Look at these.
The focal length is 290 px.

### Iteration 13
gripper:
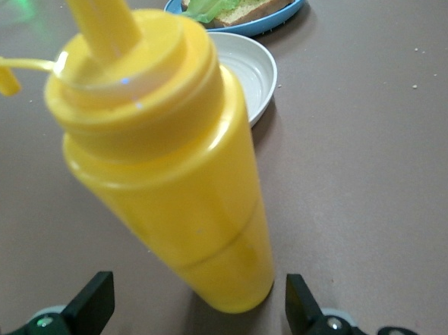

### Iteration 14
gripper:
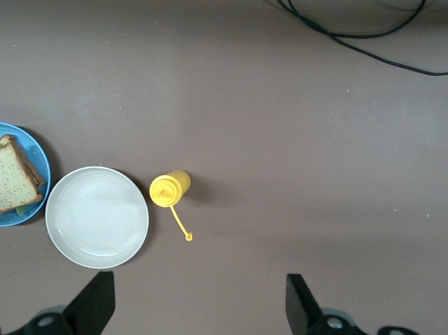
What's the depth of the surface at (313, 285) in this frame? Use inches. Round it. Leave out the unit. 23
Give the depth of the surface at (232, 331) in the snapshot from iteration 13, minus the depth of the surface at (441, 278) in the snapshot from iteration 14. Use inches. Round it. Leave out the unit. -17
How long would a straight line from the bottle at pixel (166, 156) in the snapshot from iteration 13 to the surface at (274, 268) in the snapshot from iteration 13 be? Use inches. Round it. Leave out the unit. 5
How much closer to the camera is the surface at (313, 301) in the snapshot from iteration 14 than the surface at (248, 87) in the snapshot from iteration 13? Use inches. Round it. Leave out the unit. 6
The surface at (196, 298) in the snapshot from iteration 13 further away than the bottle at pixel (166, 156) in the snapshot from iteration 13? yes
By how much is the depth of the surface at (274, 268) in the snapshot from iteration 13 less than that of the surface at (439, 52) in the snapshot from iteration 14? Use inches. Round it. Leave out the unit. 15
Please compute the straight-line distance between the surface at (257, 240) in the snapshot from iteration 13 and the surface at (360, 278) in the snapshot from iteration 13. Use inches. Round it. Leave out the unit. 4
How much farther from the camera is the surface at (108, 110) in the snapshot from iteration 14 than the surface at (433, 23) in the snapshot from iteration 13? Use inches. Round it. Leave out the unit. 10
